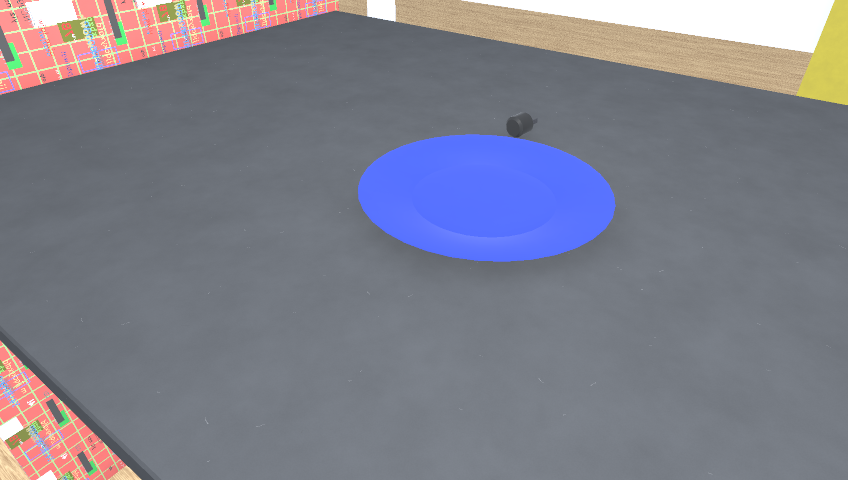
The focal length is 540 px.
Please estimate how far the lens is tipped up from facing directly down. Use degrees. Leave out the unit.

55

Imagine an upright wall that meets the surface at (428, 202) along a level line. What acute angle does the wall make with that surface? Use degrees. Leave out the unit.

90

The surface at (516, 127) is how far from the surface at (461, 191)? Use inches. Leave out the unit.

6

